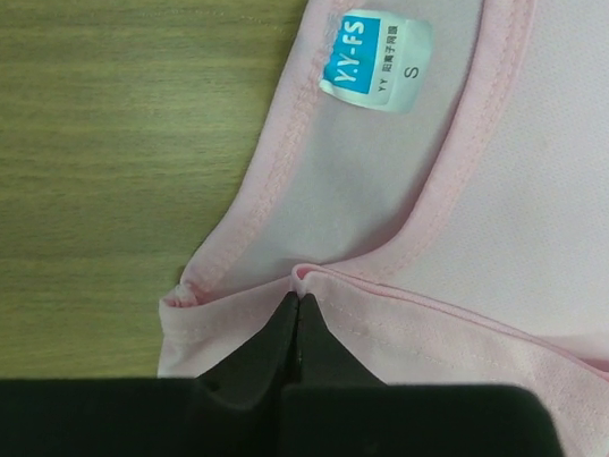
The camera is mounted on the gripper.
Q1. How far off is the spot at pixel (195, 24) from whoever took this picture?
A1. Around 0.130 meters

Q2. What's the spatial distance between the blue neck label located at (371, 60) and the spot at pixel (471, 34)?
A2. Around 0.033 meters

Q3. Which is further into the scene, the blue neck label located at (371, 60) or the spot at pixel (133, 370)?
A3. The spot at pixel (133, 370)

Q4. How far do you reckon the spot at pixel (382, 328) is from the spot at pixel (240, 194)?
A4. Around 0.067 meters

